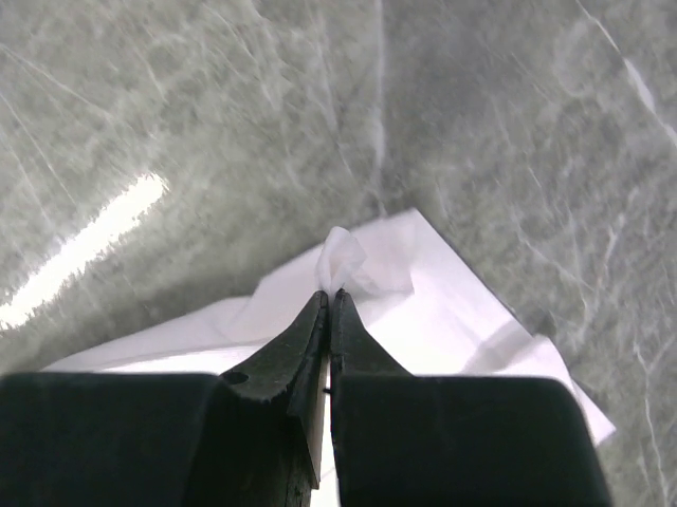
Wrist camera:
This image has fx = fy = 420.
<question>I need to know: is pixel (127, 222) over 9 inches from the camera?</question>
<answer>No</answer>
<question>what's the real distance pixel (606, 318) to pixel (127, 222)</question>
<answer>10.4 inches</answer>
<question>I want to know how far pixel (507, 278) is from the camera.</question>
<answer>8.8 inches</answer>
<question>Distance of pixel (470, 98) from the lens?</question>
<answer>7.5 inches</answer>
